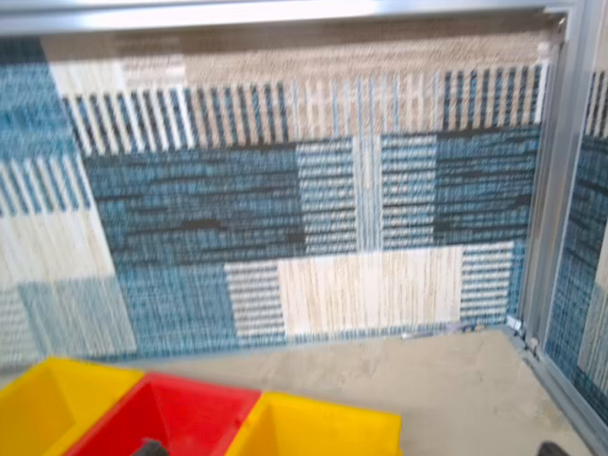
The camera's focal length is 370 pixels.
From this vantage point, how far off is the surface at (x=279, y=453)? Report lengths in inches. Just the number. 12.7
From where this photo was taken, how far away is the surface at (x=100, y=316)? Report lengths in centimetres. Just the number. 54.2
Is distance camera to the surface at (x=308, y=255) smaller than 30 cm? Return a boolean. False
